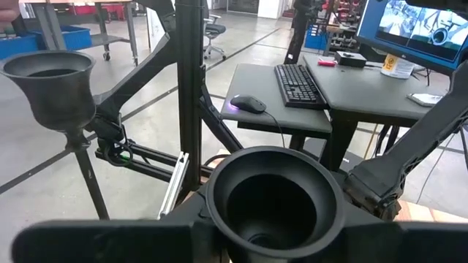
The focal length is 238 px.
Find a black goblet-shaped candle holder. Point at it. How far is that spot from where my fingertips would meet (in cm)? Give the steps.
Where the fingertips would meet: pixel (256, 172), depth ≈ 10.9 cm
Black goblet-shaped candle holder: pixel (270, 197), depth ≈ 8.8 cm
Ahead = object depth − fingertip depth = 8.8 − 10.9 = -2.1 cm
Right of the fingertips ≈ 0.3 cm
Down from the fingertips ≈ 0.6 cm
Straight-line distance = √(ahead² + right² + down²) = √((-2.1)² + 0.3² + 0.6²) = 2.2 cm
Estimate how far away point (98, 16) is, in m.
3.470
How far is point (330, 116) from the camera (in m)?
0.763
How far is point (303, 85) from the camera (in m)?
0.940
